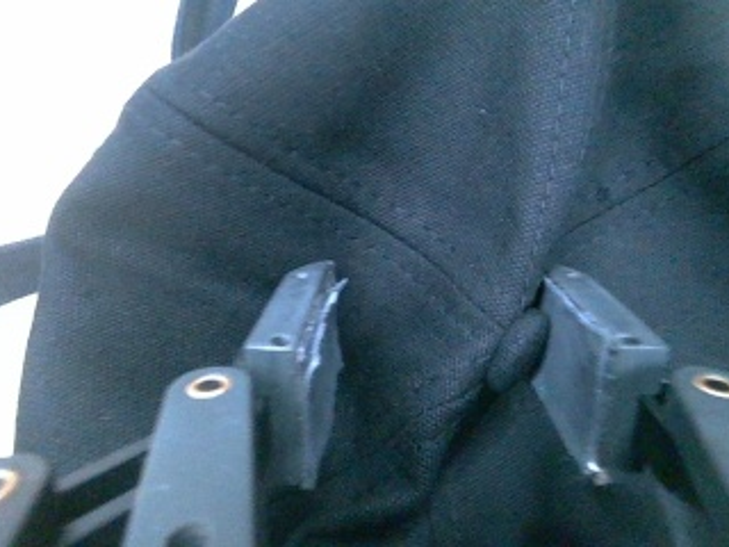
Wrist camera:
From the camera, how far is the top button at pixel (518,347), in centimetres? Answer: Estimated at 9.0 cm.
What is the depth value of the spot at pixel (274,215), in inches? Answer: It's about 3.8 in away.
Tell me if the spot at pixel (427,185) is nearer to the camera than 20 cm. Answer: Yes
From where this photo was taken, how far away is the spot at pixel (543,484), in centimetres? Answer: About 9.1 cm from the camera.
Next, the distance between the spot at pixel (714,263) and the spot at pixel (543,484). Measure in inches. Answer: Close to 2.3 in.
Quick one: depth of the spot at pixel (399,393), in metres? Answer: Somewhere near 0.094 m.
